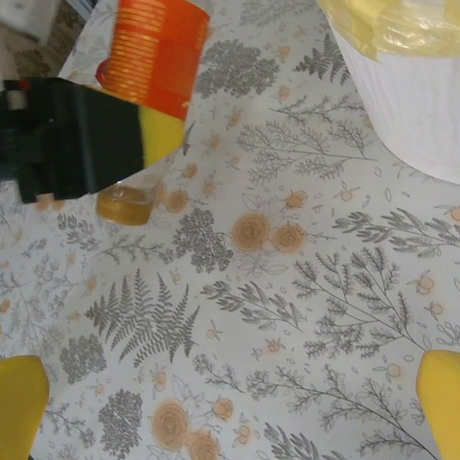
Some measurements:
Prompt: Estimate from the photo: is the bottle at (149, 71) more than 10 cm from the gripper's fingertips in a straight line?
1: No
2: Yes
Response: 2

Prompt: To get to the pale yellow plastic liner at (407, 28), must the bottle at (149, 71) move right or left in the picture?
1: left
2: right
Response: 2

